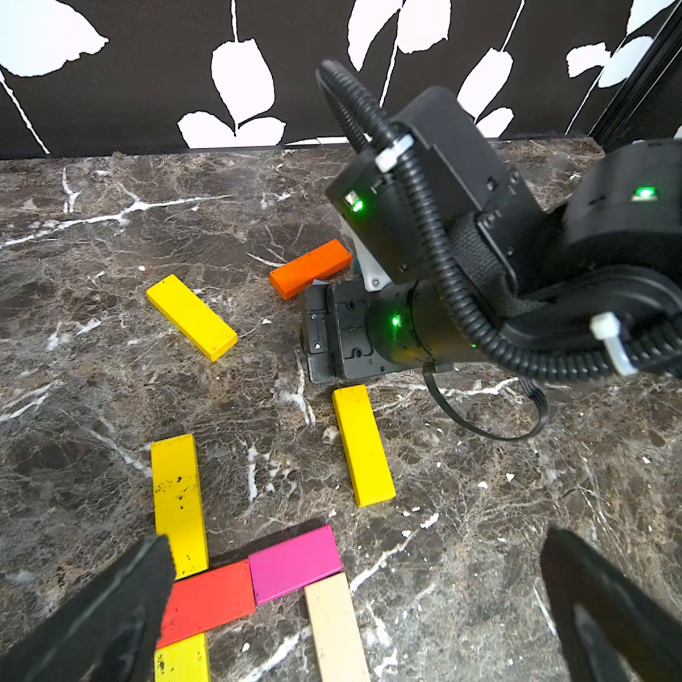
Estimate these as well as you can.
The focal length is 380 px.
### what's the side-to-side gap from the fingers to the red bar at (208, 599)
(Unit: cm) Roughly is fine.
left: 9 cm

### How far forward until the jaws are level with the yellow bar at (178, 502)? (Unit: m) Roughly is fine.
0.13 m

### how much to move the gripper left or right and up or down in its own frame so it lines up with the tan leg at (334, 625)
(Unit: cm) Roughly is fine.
left: 1 cm; down: 19 cm

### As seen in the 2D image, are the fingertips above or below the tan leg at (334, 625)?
above

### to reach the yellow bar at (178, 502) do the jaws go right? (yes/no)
no

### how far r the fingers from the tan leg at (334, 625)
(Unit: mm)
202 mm

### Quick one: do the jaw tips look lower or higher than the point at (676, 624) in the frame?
higher

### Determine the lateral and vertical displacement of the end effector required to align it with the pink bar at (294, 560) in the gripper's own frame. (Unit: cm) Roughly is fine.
left: 4 cm; down: 16 cm

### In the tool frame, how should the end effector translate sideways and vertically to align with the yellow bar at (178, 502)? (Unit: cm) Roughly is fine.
left: 12 cm; down: 14 cm

